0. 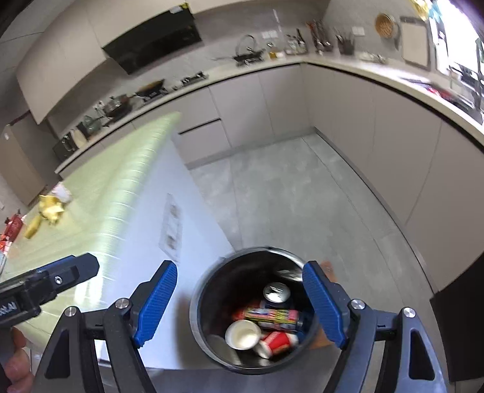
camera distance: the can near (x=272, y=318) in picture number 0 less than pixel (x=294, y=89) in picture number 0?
yes
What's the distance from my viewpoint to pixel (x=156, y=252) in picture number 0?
Measured from the camera, pixel (x=156, y=252) in picture number 0 is 38 cm away.
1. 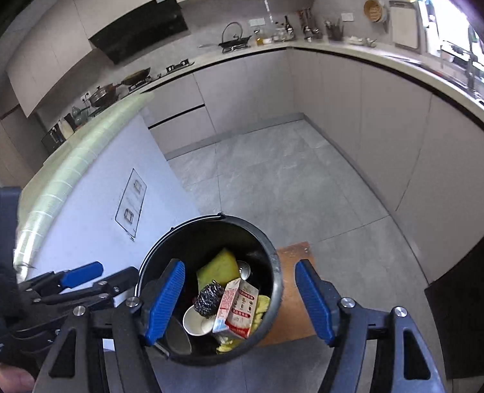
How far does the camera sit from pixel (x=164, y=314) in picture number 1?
The depth of pixel (x=164, y=314) in picture number 1 is 7 cm.
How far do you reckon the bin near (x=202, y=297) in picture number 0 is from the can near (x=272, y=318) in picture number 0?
The direct distance between the bin near (x=202, y=297) in picture number 0 and the can near (x=272, y=318) in picture number 0 works out to 16 cm.
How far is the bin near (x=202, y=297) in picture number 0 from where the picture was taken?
The picture puts the bin near (x=202, y=297) in picture number 0 at a depth of 34 cm.
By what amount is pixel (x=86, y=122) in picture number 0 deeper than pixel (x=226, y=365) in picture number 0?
Pixel (x=86, y=122) in picture number 0 is farther from the camera than pixel (x=226, y=365) in picture number 0 by 155 cm.
